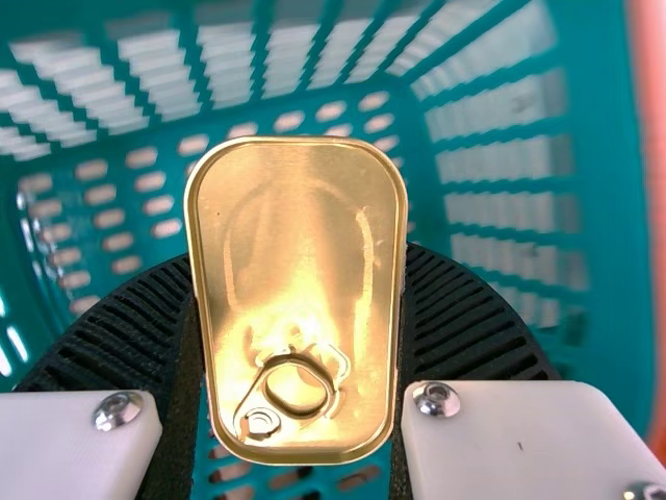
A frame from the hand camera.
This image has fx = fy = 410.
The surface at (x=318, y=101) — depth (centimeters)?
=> 31.9 centimeters
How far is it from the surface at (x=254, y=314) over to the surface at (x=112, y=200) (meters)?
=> 0.236 meters
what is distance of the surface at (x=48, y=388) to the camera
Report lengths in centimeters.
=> 7.7 centimeters
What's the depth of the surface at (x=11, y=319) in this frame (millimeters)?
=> 262 millimeters
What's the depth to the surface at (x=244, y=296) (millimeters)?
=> 108 millimeters
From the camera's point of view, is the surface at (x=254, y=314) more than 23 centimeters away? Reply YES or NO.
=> NO
